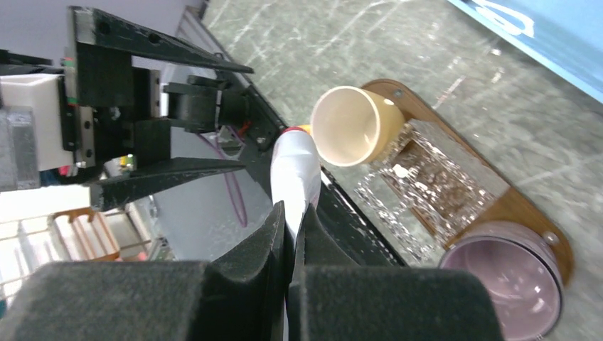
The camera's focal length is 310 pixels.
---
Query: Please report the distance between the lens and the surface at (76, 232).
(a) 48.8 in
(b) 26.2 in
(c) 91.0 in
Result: (c) 91.0 in
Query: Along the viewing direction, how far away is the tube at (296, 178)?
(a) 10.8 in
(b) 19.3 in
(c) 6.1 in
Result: (c) 6.1 in
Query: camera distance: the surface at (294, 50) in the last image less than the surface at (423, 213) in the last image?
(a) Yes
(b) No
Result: (b) No
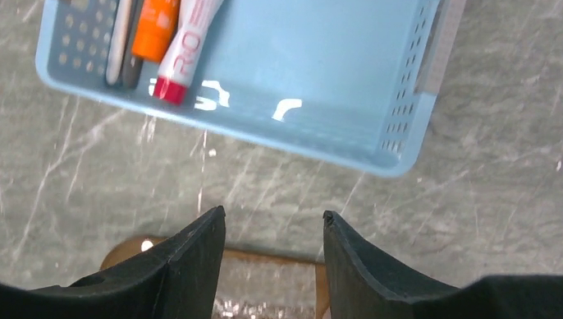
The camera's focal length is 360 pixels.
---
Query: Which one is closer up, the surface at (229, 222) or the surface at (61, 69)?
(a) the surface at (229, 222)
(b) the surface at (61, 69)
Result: (b) the surface at (61, 69)
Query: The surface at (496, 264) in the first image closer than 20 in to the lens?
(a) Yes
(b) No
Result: (a) Yes
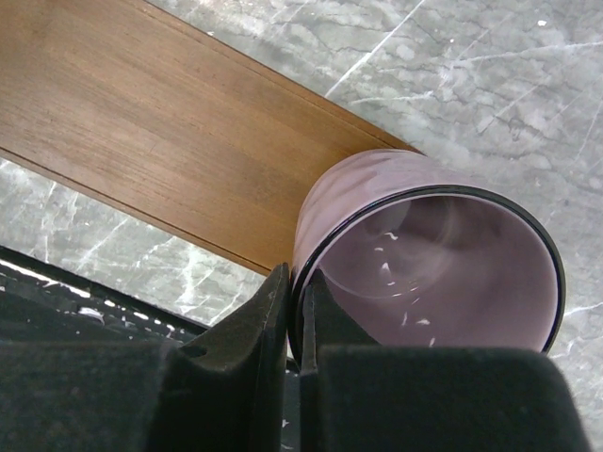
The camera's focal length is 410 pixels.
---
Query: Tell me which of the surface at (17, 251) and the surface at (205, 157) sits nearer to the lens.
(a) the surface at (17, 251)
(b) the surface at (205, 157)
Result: (b) the surface at (205, 157)
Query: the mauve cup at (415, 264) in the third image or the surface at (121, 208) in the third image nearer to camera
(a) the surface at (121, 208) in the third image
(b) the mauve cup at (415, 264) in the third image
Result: (b) the mauve cup at (415, 264) in the third image
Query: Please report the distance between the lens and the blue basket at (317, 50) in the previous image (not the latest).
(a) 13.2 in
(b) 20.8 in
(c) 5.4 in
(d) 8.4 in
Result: (a) 13.2 in
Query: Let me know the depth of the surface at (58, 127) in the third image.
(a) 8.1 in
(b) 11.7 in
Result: (a) 8.1 in
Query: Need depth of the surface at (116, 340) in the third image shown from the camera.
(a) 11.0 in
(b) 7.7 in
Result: (a) 11.0 in
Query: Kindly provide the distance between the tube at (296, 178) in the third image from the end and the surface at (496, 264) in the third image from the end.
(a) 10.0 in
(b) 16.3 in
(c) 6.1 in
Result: (a) 10.0 in
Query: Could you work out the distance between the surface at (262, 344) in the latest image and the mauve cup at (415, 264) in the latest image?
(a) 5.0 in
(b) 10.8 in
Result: (a) 5.0 in
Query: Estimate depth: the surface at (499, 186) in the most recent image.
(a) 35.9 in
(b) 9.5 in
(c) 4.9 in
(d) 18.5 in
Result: (b) 9.5 in
